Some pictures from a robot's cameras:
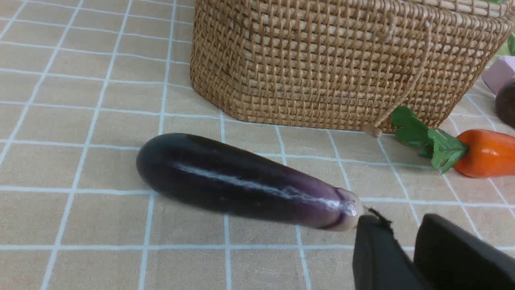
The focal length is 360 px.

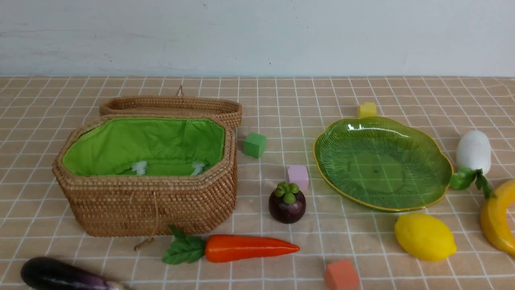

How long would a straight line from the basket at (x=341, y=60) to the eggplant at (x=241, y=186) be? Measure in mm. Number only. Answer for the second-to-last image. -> 126
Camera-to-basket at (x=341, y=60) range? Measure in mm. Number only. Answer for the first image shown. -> 270
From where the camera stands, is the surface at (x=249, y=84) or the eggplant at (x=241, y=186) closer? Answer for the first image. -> eggplant at (x=241, y=186)
